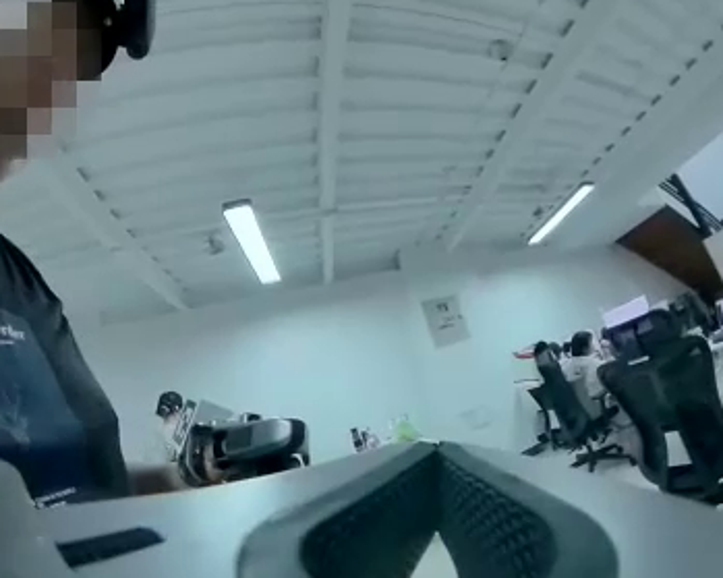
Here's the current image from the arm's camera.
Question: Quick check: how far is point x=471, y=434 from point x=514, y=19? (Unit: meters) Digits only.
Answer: 3.71

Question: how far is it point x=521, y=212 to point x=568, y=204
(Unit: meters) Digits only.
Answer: 0.87

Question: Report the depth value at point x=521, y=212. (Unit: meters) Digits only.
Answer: 3.59

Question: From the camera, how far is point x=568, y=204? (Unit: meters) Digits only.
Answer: 2.74

